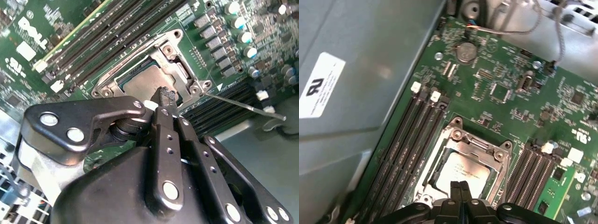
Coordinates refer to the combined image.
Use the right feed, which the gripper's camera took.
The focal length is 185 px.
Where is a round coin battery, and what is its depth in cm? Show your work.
Pixel: (466, 52)
Edge pixels: (456, 52), (476, 52)
Size in pixels = 476 - 456 = 20 px
True size ~ 2.0 cm
Distance = focal length * true size / size in pixels = 185 * 2.0 / 20 = 18.5 cm
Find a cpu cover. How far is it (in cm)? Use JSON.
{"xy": [479, 142], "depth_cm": 18.1}
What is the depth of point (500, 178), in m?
0.184
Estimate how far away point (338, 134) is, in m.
0.114
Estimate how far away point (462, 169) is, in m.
0.178
